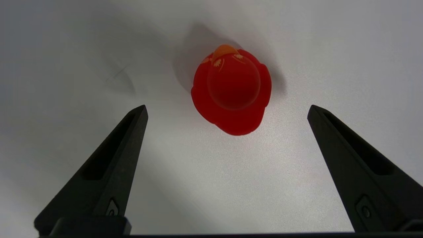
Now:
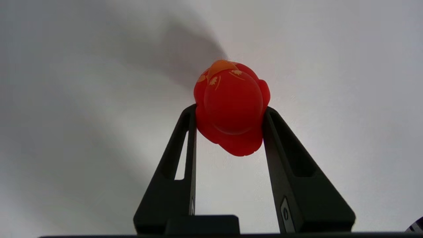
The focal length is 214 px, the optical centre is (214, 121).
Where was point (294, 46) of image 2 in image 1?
[322, 9]
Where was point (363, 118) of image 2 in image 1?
[387, 97]
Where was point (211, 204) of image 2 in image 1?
[216, 184]
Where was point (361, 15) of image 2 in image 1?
out of view
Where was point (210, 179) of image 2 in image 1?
[216, 157]
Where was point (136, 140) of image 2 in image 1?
hidden
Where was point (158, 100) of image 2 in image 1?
[165, 62]
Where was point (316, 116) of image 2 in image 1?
[337, 91]
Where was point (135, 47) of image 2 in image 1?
out of view
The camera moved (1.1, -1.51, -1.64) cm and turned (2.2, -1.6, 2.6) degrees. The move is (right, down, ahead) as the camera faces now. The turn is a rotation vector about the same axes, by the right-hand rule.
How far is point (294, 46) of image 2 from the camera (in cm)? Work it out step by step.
Match in image 1: (322, 9)
Lens distortion: small
Without the rotation = (322, 9) rotated by (-2.2, 1.6, -2.6) degrees = (322, 13)
Disparity in y = 13 - 46 = -33 px
Pixels from centre = 13 - 121 = -108 px
Depth = (focal length * move down - pixels from centre * move ahead) / disparity = (214 * (-1.51) - (-108) * (-1.64)) / (-33) = (-323.14 - 177.12) / (-33) = -500.26 / (-33) = 15.2 cm
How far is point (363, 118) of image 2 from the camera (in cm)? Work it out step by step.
Match in image 1: (387, 97)
Lens distortion: small
Without the rotation = (387, 97) rotated by (-2.2, 1.6, -2.6) degrees = (395, 97)
Disparity in x = 395 - 363 = 32 px
Pixels from centre = 395 - 214 = 181 px
Depth = (focal length * move right - pixels from centre * move ahead) / disparity = (214 * 1.1 - 181 * (-1.64)) / 32 = (235.4 - (-296.84)) / 32 = 532.24 / 32 = 16.6 cm
